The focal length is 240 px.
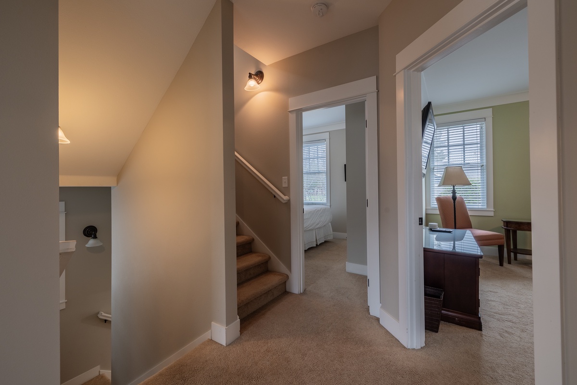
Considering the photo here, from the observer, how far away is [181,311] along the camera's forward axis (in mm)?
2068

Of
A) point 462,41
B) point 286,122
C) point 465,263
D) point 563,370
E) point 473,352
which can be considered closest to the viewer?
point 563,370

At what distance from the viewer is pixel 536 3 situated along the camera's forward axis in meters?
0.93

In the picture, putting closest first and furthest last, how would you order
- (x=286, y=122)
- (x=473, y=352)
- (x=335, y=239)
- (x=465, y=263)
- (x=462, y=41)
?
(x=462, y=41) < (x=473, y=352) < (x=465, y=263) < (x=286, y=122) < (x=335, y=239)

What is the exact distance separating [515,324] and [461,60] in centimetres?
277

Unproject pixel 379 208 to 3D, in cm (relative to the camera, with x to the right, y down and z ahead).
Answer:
(79, 14, 213)

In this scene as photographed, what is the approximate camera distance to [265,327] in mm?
2014

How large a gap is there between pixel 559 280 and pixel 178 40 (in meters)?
2.58

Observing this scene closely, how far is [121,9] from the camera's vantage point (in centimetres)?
157

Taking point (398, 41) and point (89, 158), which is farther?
point (89, 158)

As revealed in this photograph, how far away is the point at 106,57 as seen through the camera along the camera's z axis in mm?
1703

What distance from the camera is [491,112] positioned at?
4.05 metres

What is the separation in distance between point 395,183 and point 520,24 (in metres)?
1.99

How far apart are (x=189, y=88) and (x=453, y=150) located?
4469mm

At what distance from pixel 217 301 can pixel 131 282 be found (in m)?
1.26

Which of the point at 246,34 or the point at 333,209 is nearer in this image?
the point at 246,34

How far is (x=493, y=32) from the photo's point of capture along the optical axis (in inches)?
92.5

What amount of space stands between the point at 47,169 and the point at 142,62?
1368 mm

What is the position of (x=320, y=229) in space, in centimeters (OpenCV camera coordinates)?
(67, 78, 509)

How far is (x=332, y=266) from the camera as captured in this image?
364 cm

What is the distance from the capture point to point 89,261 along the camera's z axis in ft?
10.00

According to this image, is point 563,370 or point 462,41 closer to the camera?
point 563,370

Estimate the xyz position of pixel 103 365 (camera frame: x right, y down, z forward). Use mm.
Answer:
(-2459, 2305, 3252)
